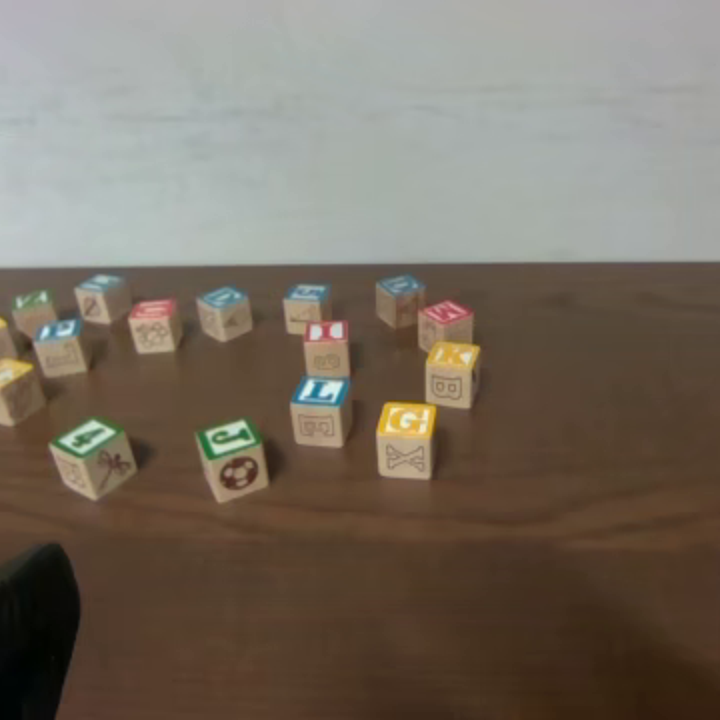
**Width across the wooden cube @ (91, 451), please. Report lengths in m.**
0.040

